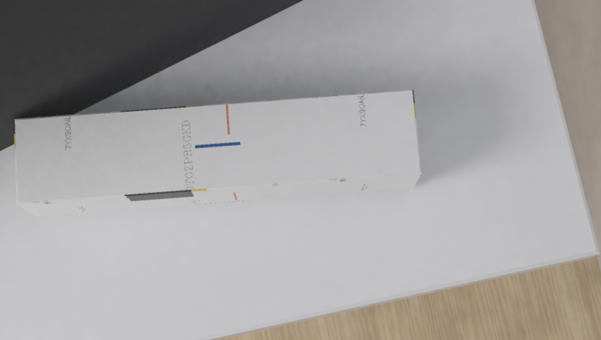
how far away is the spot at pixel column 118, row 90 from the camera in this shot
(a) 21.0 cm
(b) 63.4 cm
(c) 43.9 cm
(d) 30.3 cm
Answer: b
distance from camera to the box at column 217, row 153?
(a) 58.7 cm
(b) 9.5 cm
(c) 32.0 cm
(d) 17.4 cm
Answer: a
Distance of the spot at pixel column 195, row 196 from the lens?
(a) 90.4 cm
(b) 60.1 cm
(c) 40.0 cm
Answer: b
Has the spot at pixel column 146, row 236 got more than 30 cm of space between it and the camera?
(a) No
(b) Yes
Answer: b
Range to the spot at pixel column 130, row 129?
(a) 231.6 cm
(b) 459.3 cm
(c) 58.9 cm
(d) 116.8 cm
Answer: c
